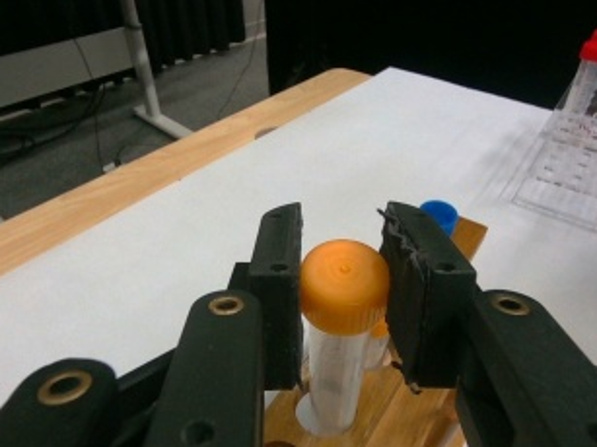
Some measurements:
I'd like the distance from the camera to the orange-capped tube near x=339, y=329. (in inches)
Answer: The depth is 4 in.
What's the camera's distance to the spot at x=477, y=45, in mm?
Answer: Approximately 1032 mm.
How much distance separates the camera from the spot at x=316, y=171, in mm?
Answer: Depth: 426 mm.
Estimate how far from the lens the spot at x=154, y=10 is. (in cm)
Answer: Approximately 214 cm.
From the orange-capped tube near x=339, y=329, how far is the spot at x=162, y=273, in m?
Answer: The distance is about 0.25 m.
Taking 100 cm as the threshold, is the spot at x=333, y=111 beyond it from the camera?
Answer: no
